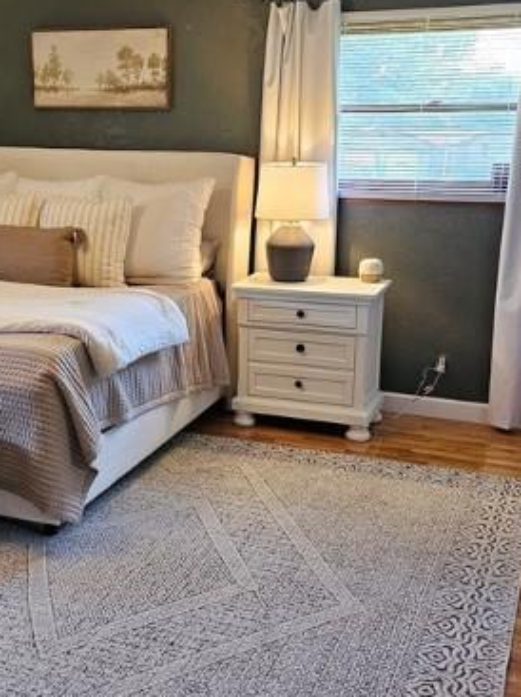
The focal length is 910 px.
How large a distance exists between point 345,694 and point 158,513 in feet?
4.12

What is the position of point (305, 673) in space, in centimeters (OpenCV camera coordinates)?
(12, 89, 251)

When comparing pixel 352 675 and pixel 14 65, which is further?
pixel 14 65

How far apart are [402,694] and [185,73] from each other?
3472 millimetres

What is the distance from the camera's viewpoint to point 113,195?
460 cm

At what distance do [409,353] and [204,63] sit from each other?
187 cm

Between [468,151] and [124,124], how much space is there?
187 centimetres

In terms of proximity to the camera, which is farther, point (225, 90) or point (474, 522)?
point (225, 90)

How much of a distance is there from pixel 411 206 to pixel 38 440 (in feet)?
7.84

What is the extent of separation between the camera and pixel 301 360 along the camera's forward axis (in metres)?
4.42

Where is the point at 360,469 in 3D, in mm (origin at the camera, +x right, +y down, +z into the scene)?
(429, 527, 4021)

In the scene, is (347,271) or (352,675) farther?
(347,271)

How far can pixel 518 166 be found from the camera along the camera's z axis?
4.26 m

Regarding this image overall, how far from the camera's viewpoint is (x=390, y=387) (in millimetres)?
4834

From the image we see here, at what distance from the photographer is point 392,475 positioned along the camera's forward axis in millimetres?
3967

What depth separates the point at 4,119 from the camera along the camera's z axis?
528 centimetres

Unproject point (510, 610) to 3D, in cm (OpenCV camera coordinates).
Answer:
(77, 81, 290)

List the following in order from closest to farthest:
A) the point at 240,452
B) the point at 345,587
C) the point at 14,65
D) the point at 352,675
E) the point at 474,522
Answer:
the point at 352,675
the point at 345,587
the point at 474,522
the point at 240,452
the point at 14,65

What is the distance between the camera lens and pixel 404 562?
3.18 m

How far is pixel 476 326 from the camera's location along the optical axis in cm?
462

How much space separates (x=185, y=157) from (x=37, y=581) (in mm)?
2545

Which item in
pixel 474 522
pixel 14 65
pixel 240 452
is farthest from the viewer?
pixel 14 65

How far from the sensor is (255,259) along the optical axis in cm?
484
